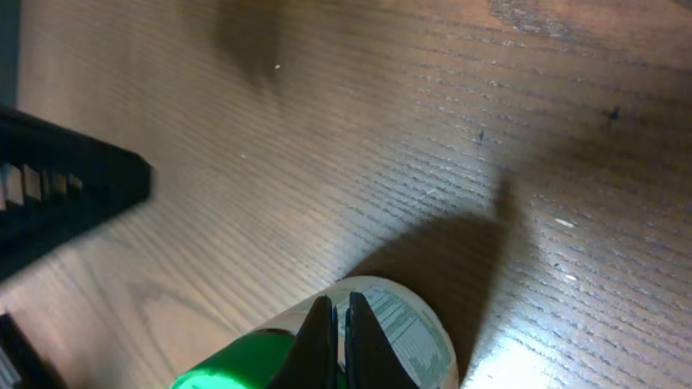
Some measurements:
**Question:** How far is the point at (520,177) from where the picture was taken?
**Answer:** 133 millimeters.

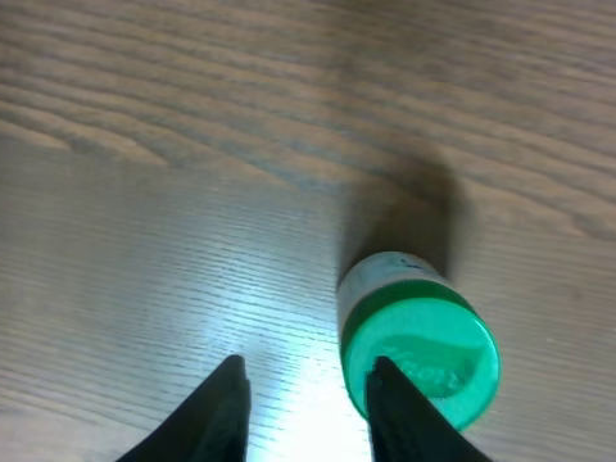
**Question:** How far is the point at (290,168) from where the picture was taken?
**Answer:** 247 millimeters.

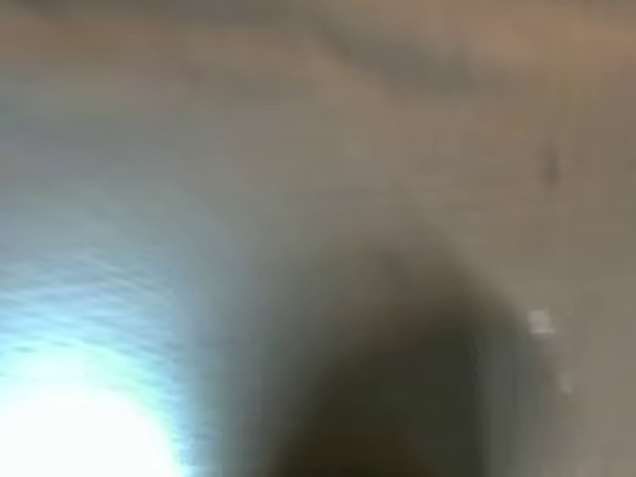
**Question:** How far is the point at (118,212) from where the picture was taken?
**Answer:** 173 millimeters.

